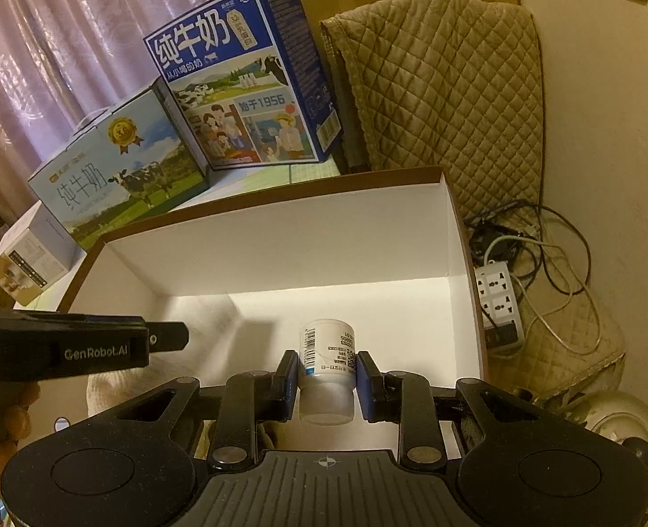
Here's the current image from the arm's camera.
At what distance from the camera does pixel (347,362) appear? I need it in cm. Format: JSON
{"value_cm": 13.1}
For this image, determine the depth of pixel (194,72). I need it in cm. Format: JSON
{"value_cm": 39.9}
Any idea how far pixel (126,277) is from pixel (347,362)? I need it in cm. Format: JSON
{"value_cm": 31.0}
